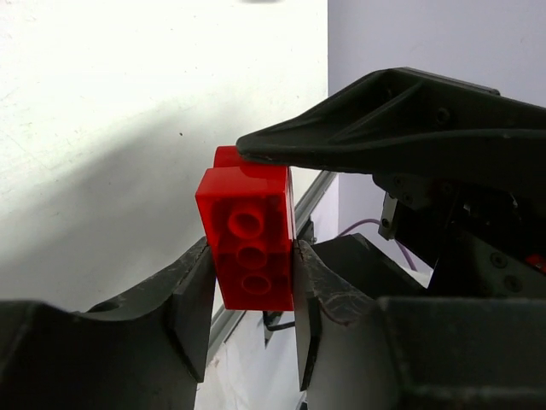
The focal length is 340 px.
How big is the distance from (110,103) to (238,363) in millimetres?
354

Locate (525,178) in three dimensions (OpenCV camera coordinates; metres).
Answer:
(0.077, -0.009, 0.098)

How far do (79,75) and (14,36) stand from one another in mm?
34

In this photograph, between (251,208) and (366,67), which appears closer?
(251,208)

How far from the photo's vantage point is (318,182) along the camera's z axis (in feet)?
2.160

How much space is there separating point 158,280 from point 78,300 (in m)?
0.151

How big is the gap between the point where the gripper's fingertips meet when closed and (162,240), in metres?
0.147

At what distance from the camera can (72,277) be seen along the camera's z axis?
205 mm

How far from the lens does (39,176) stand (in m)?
0.177

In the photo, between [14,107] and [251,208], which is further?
[14,107]

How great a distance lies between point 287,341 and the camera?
2.030 feet

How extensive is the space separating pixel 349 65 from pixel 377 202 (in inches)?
12.05

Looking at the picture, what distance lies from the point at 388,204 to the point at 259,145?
9.3 centimetres

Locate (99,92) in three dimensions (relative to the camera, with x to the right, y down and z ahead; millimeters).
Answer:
(-101, -70, 201)

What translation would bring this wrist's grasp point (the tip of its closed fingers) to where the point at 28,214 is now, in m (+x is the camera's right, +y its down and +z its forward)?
(-0.121, -0.013, 0.026)

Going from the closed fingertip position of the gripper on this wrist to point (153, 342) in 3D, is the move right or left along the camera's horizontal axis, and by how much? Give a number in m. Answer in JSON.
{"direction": "left", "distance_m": 0.017}

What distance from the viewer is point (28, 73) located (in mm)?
165

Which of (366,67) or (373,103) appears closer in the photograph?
(373,103)

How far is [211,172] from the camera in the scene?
0.127 m

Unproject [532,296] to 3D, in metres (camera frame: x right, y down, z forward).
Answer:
(0.099, 0.033, 0.123)

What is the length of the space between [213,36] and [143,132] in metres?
0.118

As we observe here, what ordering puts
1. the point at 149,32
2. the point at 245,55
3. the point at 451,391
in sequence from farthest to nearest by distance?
1. the point at 245,55
2. the point at 149,32
3. the point at 451,391

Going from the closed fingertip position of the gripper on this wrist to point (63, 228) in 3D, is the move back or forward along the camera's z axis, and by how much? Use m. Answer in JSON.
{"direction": "forward", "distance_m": 0.044}

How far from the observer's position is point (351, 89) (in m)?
0.144

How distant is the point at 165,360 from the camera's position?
2.88 inches

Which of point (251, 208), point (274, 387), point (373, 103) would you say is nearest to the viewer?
point (251, 208)

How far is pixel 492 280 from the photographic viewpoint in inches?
5.33
